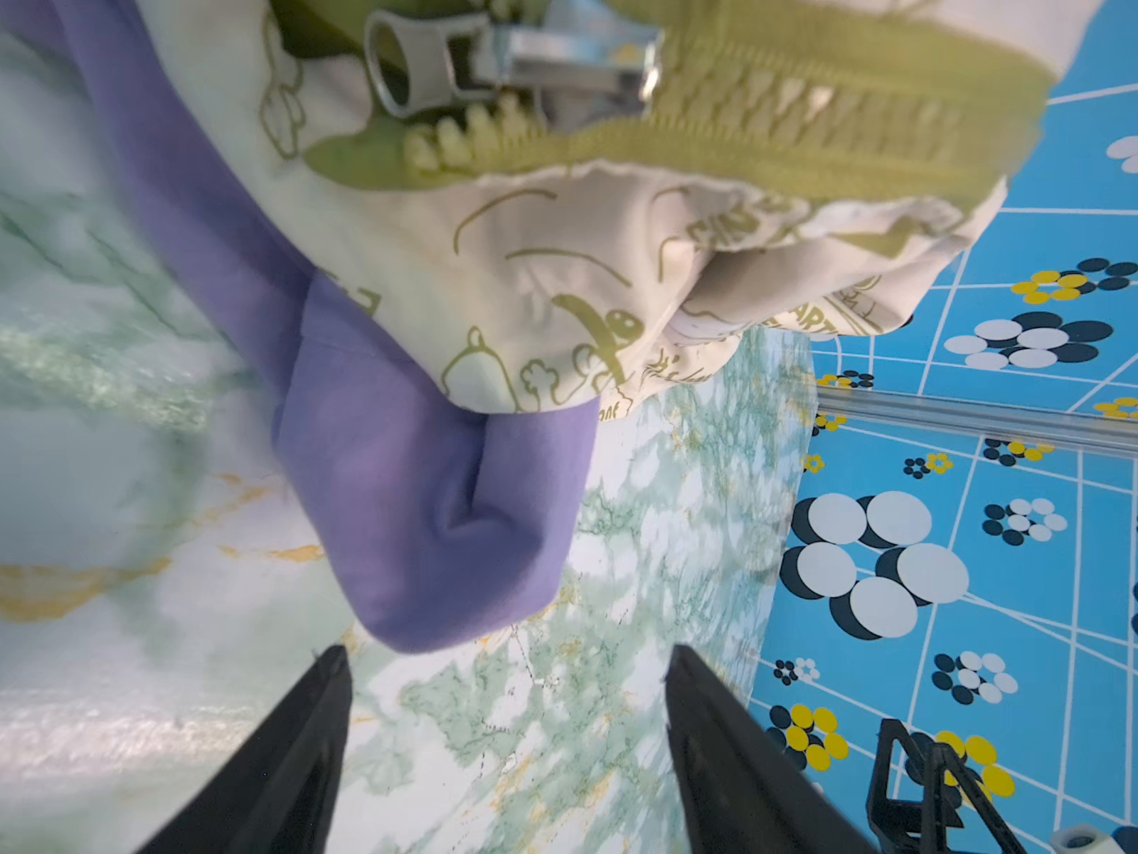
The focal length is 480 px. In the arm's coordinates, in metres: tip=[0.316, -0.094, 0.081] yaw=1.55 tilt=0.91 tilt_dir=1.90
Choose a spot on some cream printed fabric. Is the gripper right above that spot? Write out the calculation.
Cream printed fabric: pixel (532, 296)
Where the gripper would land: (420, 623)
Offset right in the picture ≈ 0.003 m
Offset up in the picture ≈ 0.068 m
Picture right, in the arm's axes = (cos(yaw), sin(yaw)) = (cos(1.55), sin(1.55)) = (0.021, 1.000)
Picture up, in the arm's axes = (-sin(yaw), cos(yaw)) = (-1.000, 0.021)
Move = offset right × picture right + offset up × picture up = 0.003 × (0.021, 1.000) + 0.068 × (-1.000, 0.021) = (-0.068, 0.004) m
Target = tip + move = (0.316, -0.094) + (-0.068, 0.004) = (0.248, -0.090) m
Length of the move = √((-0.068)² + 0.004²) = 0.068 m
Lined up (within 0.02 m)? 0.068 ≥ 0.02, so no
